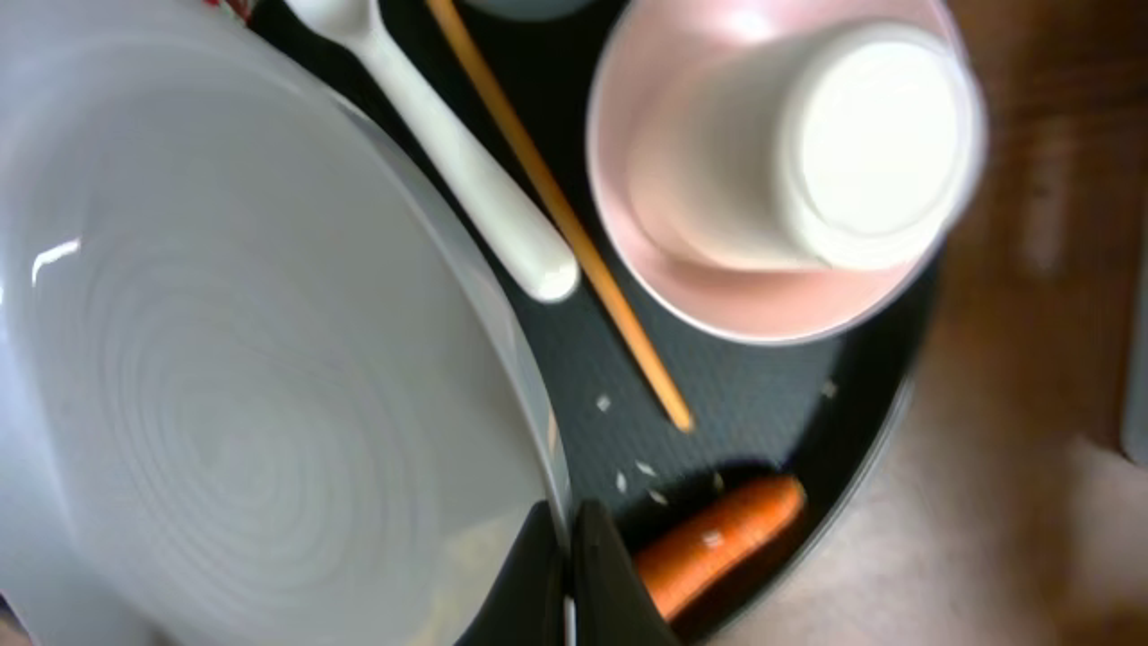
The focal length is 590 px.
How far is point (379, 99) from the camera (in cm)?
19.2
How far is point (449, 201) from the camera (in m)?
0.20
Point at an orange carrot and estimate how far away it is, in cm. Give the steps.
Pixel: (691, 557)
Edges: (701, 513), (740, 562)
Span in the image = √((740 − 701)² + (562 − 513)²) = 63 px
Actual span ≈ 2.3 cm
Depth = focal length × actual span ÷ span in the image = 590 × 2.3 ÷ 63 = 21.5 cm
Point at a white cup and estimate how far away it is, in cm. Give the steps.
Pixel: (808, 158)
Edges: (808, 34), (808, 268)
Span in the image = 268 − 34 = 234 px
Actual span ≈ 5.4 cm
Depth = focal length × actual span ÷ span in the image = 590 × 5.4 ÷ 234 = 13.6 cm
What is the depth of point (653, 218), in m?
0.19
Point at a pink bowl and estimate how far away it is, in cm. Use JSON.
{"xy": [675, 34], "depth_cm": 20.3}
